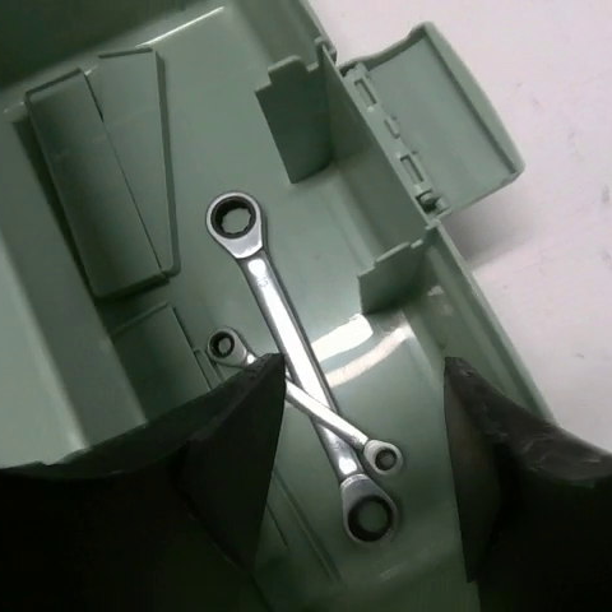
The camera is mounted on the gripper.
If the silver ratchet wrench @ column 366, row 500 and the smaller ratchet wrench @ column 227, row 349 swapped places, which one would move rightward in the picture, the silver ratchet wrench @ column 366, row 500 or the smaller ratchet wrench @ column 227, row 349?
the smaller ratchet wrench
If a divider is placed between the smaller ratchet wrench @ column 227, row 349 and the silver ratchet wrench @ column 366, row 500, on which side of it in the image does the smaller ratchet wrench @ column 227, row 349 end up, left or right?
left
